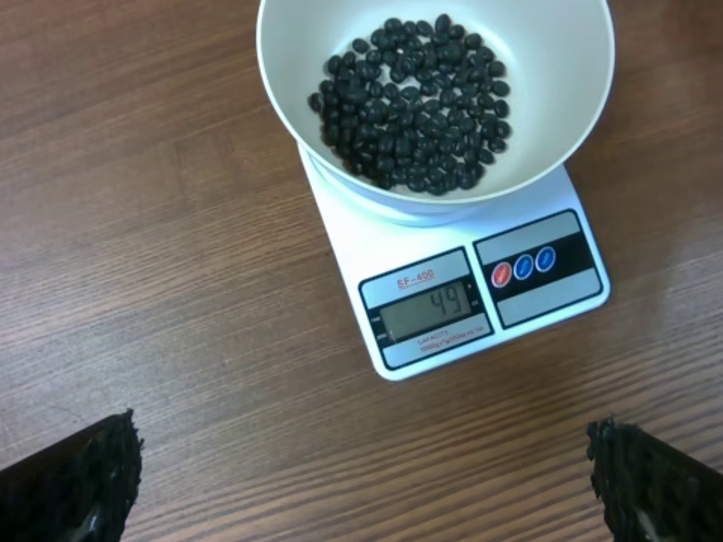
Need depth of the spot at pixel column 8, row 378 from the camera. Give it in centimetres. Format: JSON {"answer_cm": 30.2}
distance camera the spot at pixel column 279, row 399
Give it in centimetres. Format: JSON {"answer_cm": 29.8}
Camera distance of the spot at pixel column 482, row 398? Give it in centimetres. Format: JSON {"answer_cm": 29.7}
Depth estimate for the spot at pixel column 469, row 512, please. Give it in centimetres. Format: JSON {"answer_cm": 28.6}
